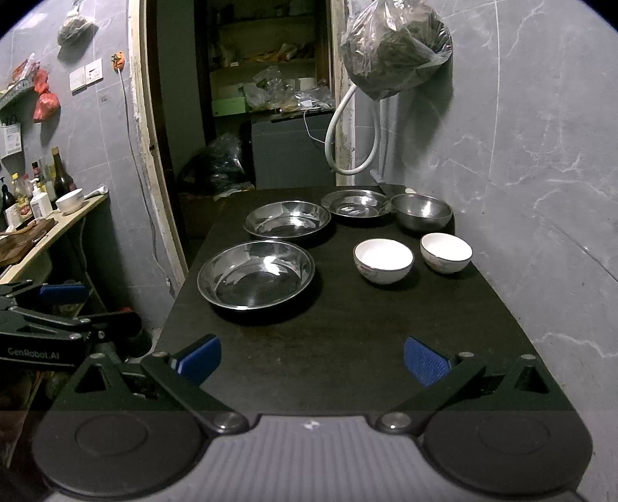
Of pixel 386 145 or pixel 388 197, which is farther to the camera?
pixel 386 145

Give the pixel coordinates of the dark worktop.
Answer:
[348, 348]

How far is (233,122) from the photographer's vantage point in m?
1.930

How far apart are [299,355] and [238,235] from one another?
316 mm

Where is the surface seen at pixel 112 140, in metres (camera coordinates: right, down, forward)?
(-0.775, -0.492, 0.821)

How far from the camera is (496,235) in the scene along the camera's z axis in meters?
0.380

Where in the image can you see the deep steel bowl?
[422, 211]

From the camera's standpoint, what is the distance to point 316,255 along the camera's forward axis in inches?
18.89

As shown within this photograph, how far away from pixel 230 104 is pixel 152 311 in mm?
1518

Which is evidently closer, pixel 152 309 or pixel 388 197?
pixel 388 197

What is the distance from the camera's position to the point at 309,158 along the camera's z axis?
1.314 metres

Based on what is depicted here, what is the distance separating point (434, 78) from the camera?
0.472m

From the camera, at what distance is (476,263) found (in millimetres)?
442

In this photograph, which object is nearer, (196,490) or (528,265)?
(196,490)

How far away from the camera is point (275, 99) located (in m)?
1.859

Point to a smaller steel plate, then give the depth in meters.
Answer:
[355, 204], 0.646 meters

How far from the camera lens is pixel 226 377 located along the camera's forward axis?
28.4cm

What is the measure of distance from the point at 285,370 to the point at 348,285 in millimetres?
167

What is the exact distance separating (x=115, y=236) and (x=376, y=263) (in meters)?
1.156

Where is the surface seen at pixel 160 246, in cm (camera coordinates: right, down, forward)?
(-65.3, -9.4, 110.5)
